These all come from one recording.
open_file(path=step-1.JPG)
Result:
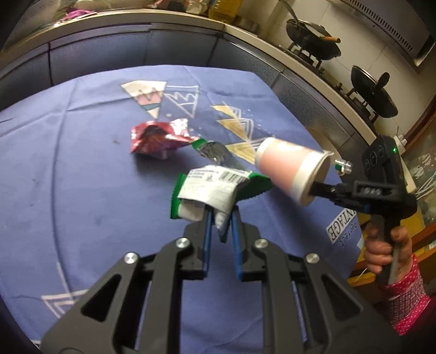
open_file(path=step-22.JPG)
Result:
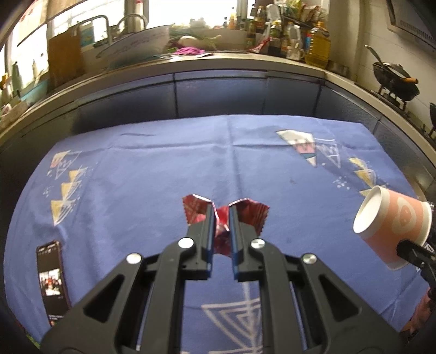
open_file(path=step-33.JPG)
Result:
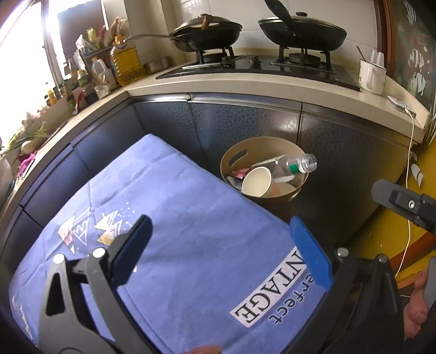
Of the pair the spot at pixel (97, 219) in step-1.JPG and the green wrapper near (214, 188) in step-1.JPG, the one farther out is the spot at pixel (97, 219) in step-1.JPG.
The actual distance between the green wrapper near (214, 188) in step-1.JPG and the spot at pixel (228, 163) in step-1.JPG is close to 38 mm.
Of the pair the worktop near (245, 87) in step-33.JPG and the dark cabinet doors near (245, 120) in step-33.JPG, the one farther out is the dark cabinet doors.
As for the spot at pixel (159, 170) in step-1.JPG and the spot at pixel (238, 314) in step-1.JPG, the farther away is the spot at pixel (159, 170) in step-1.JPG.
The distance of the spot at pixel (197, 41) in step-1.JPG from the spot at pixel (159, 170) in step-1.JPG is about 735 mm.
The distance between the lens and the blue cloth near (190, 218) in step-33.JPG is 265 mm.
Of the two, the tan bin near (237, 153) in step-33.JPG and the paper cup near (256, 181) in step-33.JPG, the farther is the tan bin.
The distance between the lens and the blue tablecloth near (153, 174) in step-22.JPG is 265 mm.
